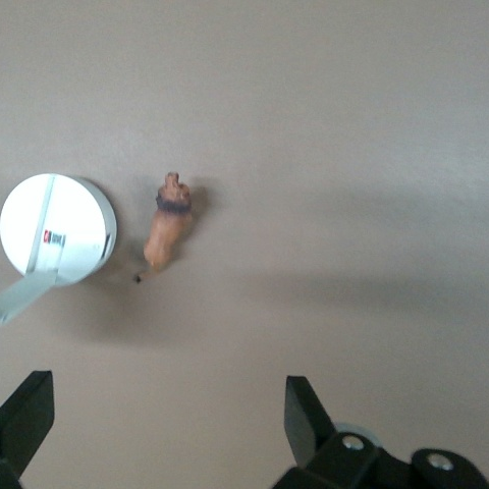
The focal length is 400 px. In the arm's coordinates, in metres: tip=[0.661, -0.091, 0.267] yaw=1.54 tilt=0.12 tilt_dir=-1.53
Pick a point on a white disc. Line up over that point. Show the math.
White disc: pixel (57, 227)
Where the gripper would land: (215, 281)
Offset right in the picture ≈ -0.164 m
Offset up in the picture ≈ 0.063 m
Picture right, in the arm's axes = (cos(yaw), sin(yaw)) = (cos(1.54), sin(1.54)) = (0.031, 1.000)
Picture up, in the arm's axes = (-sin(yaw), cos(yaw)) = (-1.000, 0.031)
Move = offset right × picture right + offset up × picture up = -0.164 × (0.031, 1.000) + 0.063 × (-1.000, 0.031) = (-0.068, -0.162) m
Target = tip + move = (0.661, -0.091) + (-0.068, -0.162) = (0.593, -0.253) m
Distance to move = √((-0.068)² + (-0.162)²) = 0.176 m
Lined up before the move (within 0.02 m)? 0.176 ≥ 0.02, so no
